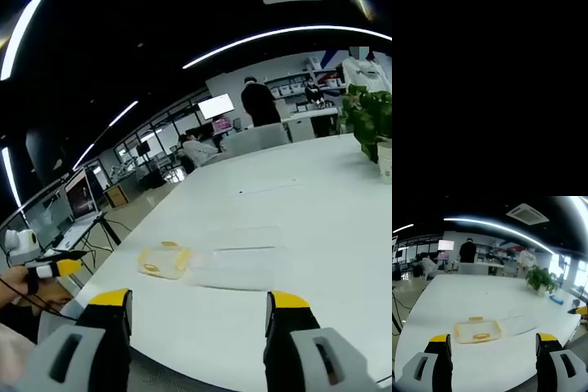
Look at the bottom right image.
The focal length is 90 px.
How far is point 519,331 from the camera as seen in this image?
1.126ft

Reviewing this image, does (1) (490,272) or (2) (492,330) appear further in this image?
(1) (490,272)

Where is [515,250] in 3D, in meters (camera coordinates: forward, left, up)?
(4.978, -1.669, 2.845)

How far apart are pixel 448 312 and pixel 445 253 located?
8.957ft

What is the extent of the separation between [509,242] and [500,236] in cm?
74.9

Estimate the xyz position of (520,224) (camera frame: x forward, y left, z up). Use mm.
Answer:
(2697, -1309, 3052)

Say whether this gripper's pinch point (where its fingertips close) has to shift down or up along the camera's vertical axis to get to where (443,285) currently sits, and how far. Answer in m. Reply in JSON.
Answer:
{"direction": "up", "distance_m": 0.132}

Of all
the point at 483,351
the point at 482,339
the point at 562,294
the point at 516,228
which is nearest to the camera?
the point at 483,351

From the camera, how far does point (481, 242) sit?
414.6 cm

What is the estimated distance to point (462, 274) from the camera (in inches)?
44.12

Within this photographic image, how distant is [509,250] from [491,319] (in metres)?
5.274

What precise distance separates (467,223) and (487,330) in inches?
179.93

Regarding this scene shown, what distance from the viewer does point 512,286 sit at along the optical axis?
3.103 ft

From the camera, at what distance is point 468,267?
1.113 metres

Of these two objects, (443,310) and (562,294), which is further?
(562,294)

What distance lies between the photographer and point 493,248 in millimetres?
4521

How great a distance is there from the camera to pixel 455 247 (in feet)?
12.014

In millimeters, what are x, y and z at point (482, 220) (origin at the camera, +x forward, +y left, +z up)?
(2561, 359, 2986)

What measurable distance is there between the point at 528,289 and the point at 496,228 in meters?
4.372

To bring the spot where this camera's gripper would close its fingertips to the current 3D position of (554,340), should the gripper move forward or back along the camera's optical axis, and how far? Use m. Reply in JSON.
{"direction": "back", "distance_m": 0.055}

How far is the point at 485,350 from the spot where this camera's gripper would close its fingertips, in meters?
0.187

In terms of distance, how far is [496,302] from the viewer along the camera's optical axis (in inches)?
22.28

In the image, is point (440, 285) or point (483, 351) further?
point (440, 285)

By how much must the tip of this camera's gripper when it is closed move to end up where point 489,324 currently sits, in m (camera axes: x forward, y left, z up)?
(0.243, 0.005, -0.085)

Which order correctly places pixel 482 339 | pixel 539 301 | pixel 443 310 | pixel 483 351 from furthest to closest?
1. pixel 539 301
2. pixel 443 310
3. pixel 482 339
4. pixel 483 351

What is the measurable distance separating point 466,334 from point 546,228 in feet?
14.251

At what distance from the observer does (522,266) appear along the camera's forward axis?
5.279 feet
